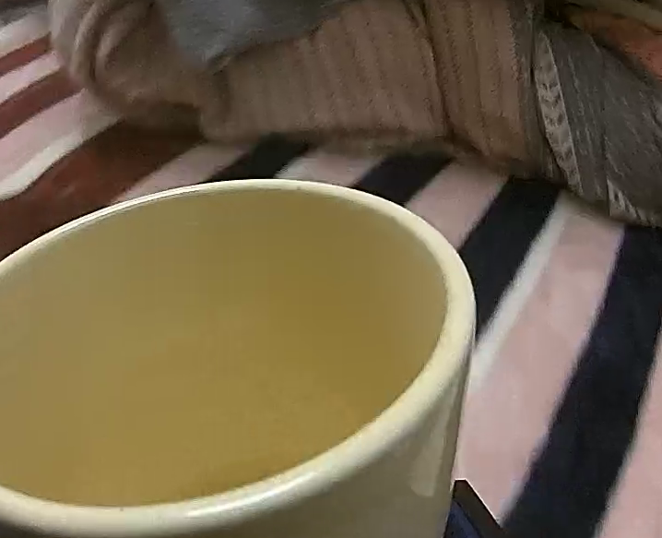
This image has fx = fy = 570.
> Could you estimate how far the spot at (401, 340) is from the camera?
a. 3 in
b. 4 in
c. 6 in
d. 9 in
b.
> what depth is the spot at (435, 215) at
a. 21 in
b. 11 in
b.
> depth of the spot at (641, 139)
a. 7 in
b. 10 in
b.
